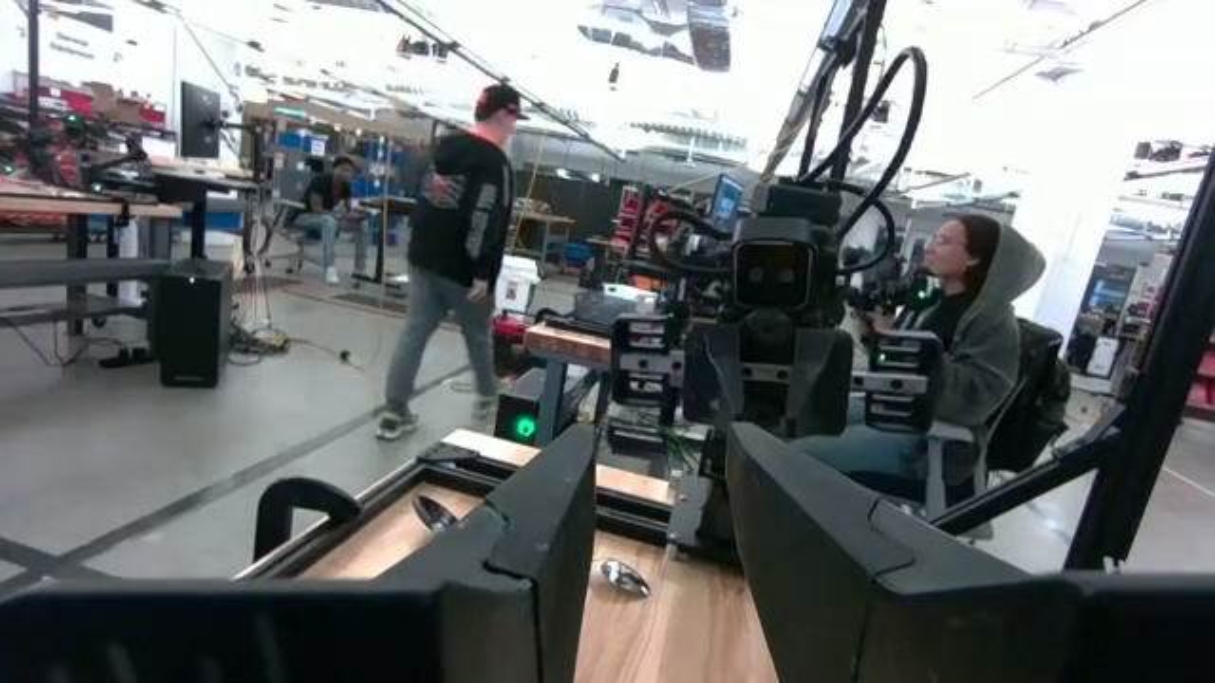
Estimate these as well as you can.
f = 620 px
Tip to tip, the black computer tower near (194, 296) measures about 26 inches.
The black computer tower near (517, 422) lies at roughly 91 inches from the camera.
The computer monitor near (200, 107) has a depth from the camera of 148 inches.
